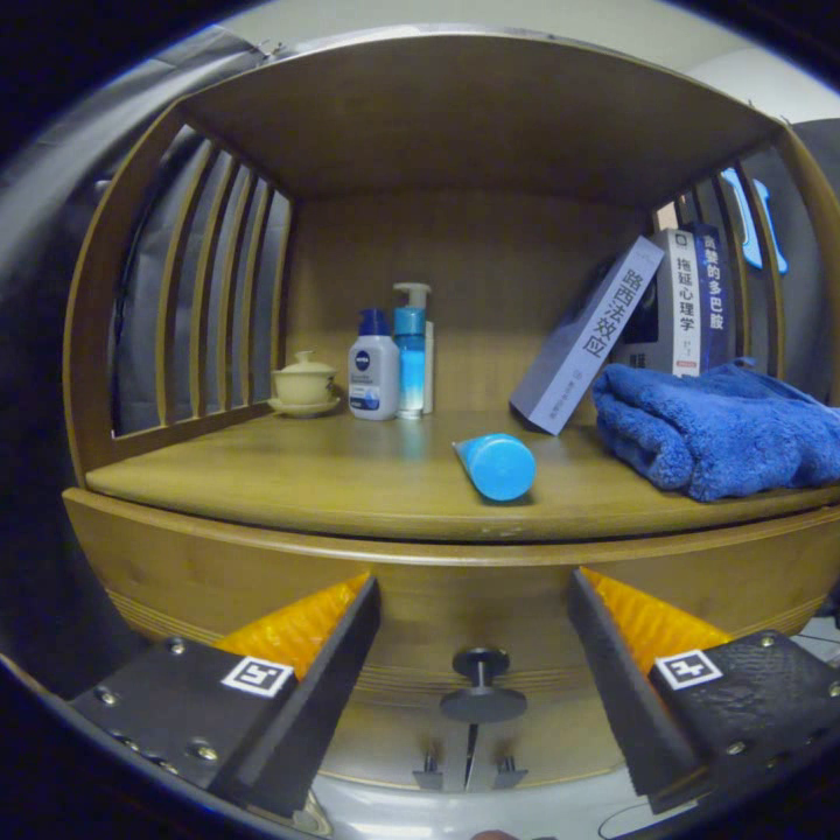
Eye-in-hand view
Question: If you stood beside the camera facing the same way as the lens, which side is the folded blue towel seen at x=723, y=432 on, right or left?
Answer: right

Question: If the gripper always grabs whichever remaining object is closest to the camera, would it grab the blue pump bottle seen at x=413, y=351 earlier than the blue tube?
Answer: no

